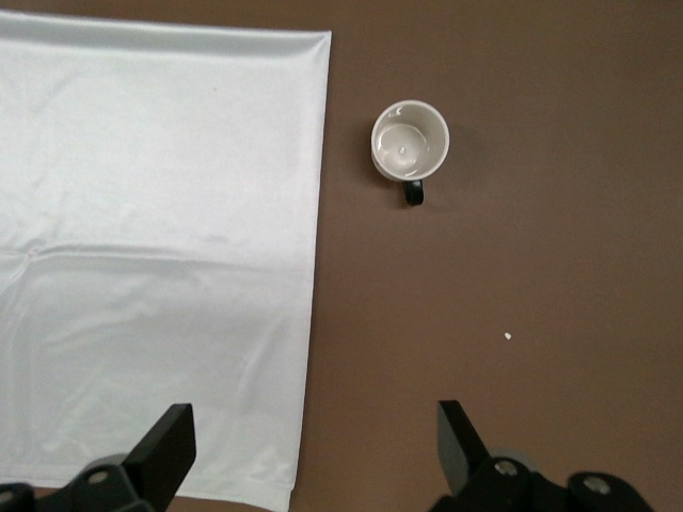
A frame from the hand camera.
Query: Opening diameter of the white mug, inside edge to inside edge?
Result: 9 cm
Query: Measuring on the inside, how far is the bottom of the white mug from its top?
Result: 8 cm
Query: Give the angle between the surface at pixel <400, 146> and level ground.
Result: 2°
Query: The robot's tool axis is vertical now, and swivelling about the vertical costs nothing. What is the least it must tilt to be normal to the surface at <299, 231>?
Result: 1°
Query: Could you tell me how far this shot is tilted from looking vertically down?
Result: 6°
